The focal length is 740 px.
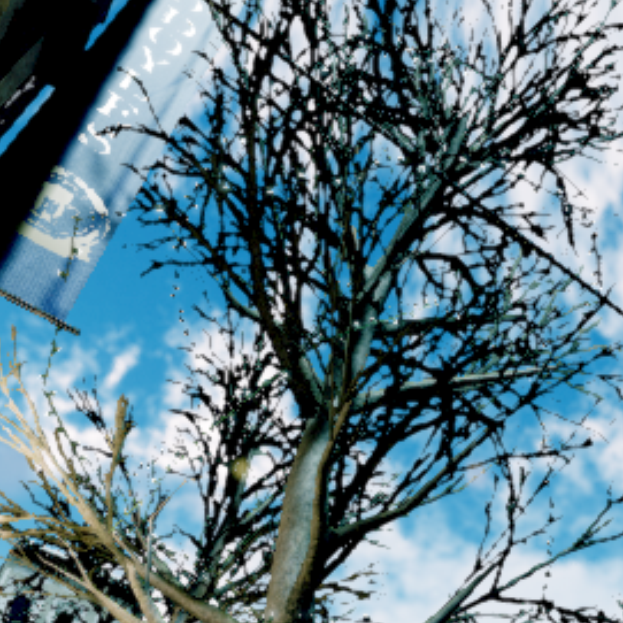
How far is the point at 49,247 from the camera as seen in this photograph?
4.62 meters

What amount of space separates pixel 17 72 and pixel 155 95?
1.08m

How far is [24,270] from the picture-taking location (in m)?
4.41

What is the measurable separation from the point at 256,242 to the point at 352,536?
2.15 meters

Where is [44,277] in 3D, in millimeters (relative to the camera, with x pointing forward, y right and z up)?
(4460, -1527, 138)

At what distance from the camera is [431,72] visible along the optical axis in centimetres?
785

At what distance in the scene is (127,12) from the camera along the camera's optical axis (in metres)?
6.66

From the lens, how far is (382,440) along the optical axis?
14.1 feet

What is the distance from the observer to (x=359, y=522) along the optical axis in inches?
151

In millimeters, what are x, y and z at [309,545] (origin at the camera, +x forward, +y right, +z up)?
(3865, -10, -1306)

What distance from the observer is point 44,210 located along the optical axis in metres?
4.79

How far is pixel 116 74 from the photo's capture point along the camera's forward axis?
6056 mm

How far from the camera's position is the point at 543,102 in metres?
7.66

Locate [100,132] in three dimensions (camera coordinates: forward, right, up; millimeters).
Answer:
(5472, -1423, 1127)
